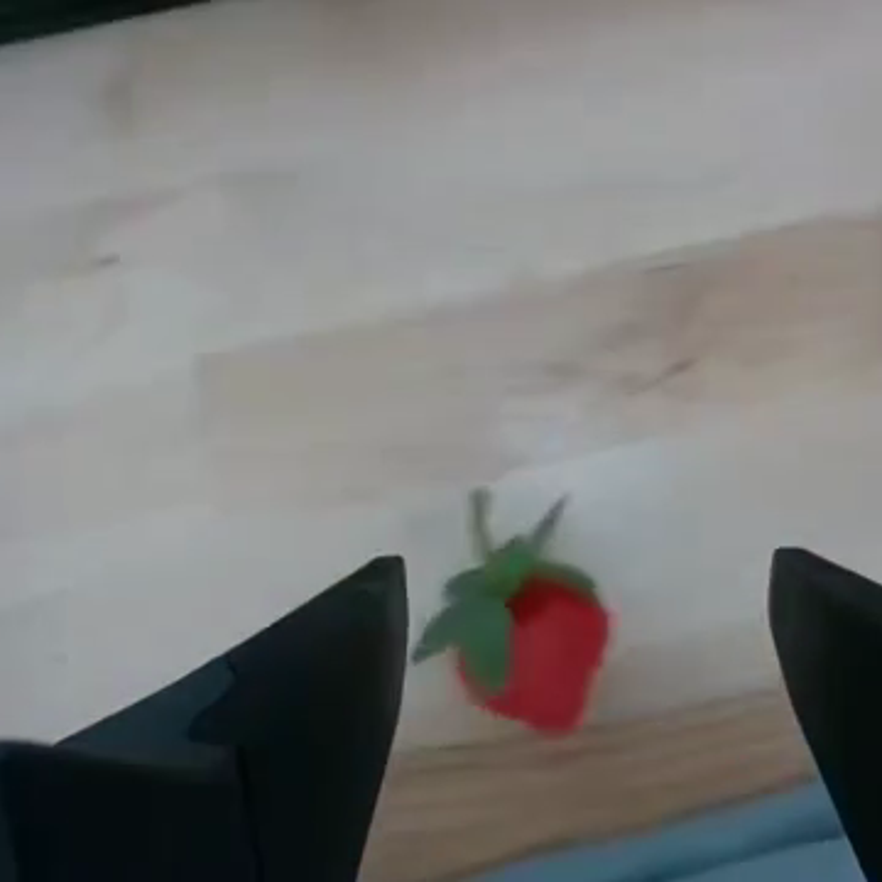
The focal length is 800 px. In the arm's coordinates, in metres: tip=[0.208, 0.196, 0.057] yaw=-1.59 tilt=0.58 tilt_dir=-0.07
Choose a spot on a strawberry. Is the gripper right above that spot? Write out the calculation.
Strawberry: at (523, 625)
Spot straight below the gripper: (560, 600)
Offset right in the picture ≈ -0.007 m
Offset up in the picture ≈ -0.005 m
Picture right, in the arm's axes = (cos(yaw), sin(yaw)) = (cos(-1.59), sin(-1.59)) = (-0.019, -1.000)
Picture up, in the arm's axes = (-sin(yaw), cos(yaw)) = (1.000, -0.019)
Move = offset right · picture right + offset up · picture up = -0.007 · (-0.019, -1.000) + (-0.005) · (1.000, -0.019) = (-0.005, 0.007) m
Goal = tip + move = (0.208, 0.196) + (-0.005, 0.007) = (0.203, 0.203) m
Distance to move = √((-0.005)² + 0.007²) = 0.009 m
Lined up (within 0.02 m)? 0.009 < 0.02, so yes
